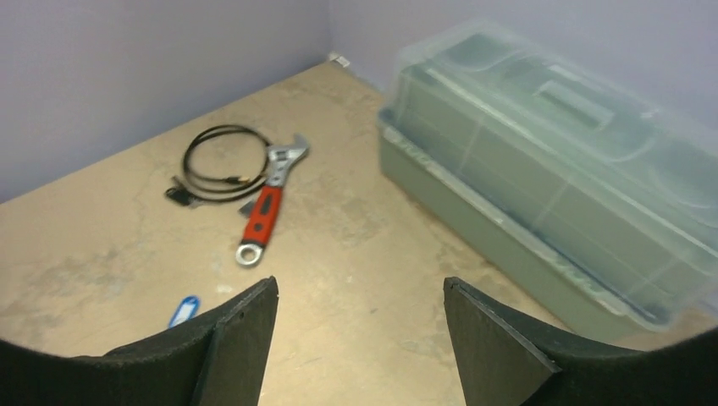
Robot, is the wrench @ column 266, row 212 under 10 inches from your finger tips?
no

Sideways move to line up with the plastic box @ column 551, row 169, please. In inches, please. No need to be exact.
8 right

which way to nudge the arm for the blue-tagged key @ column 182, row 310, left or right
left

